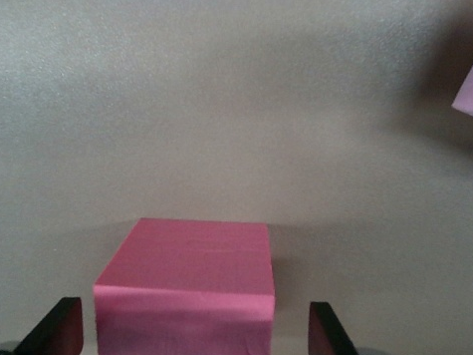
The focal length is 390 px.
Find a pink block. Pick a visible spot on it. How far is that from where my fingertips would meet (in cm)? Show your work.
Where the fingertips would meet: pixel (196, 319), depth ~ 16.4 cm
Pink block: pixel (184, 291), depth ~ 12.4 cm
Ahead = object depth - fingertip depth = 12.4 - 16.4 = -4.0 cm
Right of the fingertips ~ -0.1 cm
Down from the fingertips ~ -2.4 cm
Straight-line distance = sqrt(ahead**2 + right**2 + down**2) = sqrt((-4.0)**2 + (-0.1)**2 + (-2.4)**2) = 4.7 cm
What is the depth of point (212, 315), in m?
0.125
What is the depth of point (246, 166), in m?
0.172
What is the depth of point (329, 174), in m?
0.171
